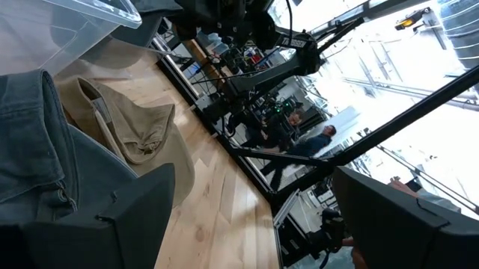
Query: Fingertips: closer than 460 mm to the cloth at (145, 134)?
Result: yes
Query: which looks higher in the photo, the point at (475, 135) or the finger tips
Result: the point at (475, 135)
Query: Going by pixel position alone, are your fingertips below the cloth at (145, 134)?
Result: yes
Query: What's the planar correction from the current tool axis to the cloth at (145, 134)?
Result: 169 mm left / 76 mm down
